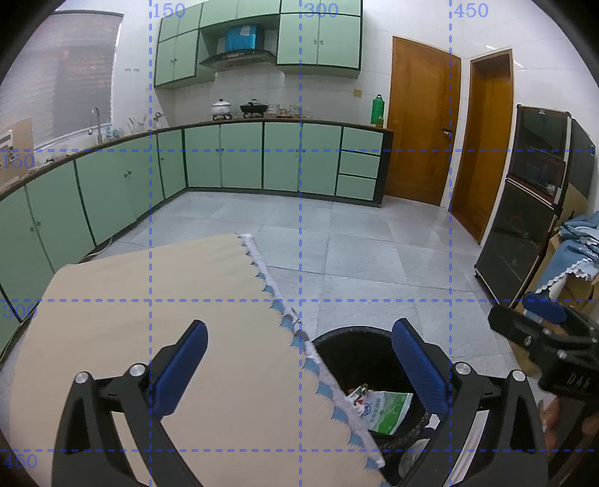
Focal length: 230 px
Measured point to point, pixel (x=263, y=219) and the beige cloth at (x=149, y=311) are 1.50 m apart.
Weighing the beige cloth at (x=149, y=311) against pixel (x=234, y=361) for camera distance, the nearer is pixel (x=234, y=361).
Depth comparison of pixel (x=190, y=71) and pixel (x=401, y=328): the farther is pixel (x=190, y=71).
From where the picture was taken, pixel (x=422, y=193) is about 2.43 m away.
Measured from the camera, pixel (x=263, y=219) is 1.76 m away.
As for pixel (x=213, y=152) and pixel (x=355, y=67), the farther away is pixel (x=213, y=152).
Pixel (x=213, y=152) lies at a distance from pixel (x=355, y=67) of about 1.63 m.
